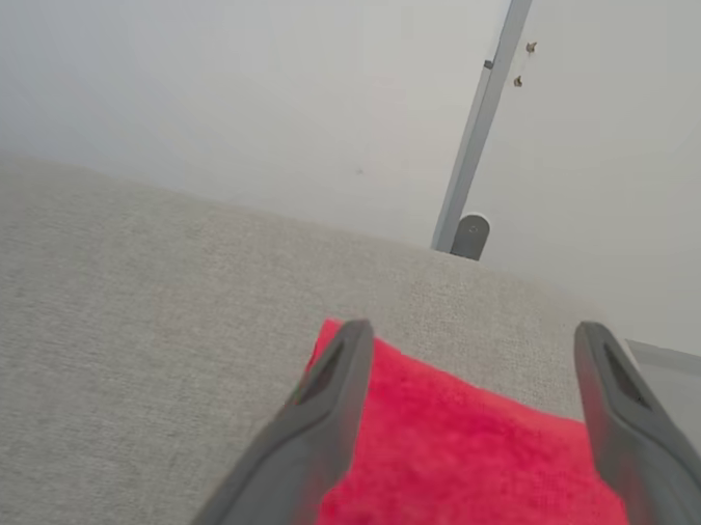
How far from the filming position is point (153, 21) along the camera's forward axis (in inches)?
20.61

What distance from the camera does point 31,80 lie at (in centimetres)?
58.0

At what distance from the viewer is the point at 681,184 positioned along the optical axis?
615 millimetres

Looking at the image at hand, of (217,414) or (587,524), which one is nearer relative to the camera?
(587,524)

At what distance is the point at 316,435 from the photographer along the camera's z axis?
0.08 meters

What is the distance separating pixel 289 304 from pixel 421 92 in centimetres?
29.2

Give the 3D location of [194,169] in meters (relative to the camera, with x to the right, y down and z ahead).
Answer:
(-0.171, -0.106, 0.623)

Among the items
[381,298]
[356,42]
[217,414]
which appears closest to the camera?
[217,414]

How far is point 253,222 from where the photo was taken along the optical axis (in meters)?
0.41

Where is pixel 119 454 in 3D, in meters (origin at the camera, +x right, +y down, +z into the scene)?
(-0.102, 0.087, 0.260)

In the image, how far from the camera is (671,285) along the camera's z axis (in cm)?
73.1

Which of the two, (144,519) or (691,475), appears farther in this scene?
(144,519)

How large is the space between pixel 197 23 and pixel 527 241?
0.50m

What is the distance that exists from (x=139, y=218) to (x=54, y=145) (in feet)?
1.01

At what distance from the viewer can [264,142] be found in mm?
590

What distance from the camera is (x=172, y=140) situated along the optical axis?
0.60 m

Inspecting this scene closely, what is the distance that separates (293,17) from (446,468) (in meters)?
0.43

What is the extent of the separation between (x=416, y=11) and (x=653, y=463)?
490 mm

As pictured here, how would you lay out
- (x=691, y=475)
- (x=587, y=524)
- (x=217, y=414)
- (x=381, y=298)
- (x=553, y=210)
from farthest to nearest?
(x=553, y=210)
(x=381, y=298)
(x=217, y=414)
(x=587, y=524)
(x=691, y=475)

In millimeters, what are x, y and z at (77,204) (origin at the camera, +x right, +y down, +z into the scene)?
(-181, -40, 389)

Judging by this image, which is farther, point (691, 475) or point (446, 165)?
point (446, 165)

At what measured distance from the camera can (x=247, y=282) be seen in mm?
357

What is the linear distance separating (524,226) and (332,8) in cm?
39.9
